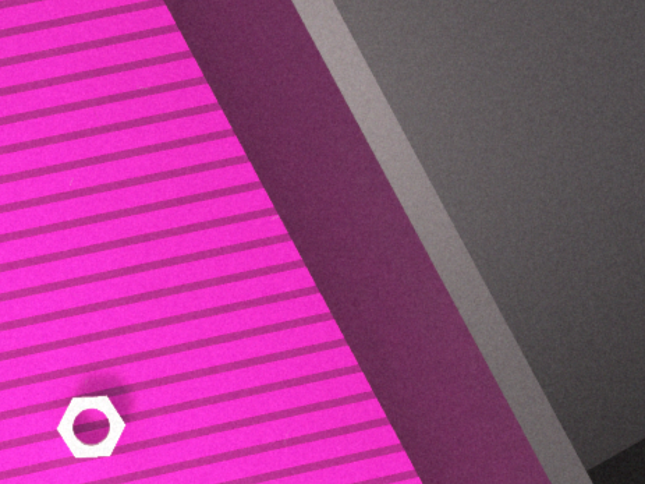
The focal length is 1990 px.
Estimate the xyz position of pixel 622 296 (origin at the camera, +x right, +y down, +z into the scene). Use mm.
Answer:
(101, 18, 680)

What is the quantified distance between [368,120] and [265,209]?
0.220 m

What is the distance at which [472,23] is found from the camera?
2.224ft

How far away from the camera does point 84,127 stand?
66.3 centimetres

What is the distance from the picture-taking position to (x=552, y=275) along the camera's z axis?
2.221ft

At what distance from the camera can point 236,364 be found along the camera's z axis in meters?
0.666

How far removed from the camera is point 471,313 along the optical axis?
452mm

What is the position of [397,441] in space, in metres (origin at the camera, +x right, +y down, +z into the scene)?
(0.025, 0.067, 0.671)

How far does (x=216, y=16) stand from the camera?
572 mm

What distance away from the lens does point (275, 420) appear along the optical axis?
66.6 centimetres

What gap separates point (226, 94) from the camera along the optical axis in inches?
25.12

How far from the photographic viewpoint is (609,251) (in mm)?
680

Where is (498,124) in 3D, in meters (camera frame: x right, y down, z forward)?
(0.059, -0.040, 0.677)
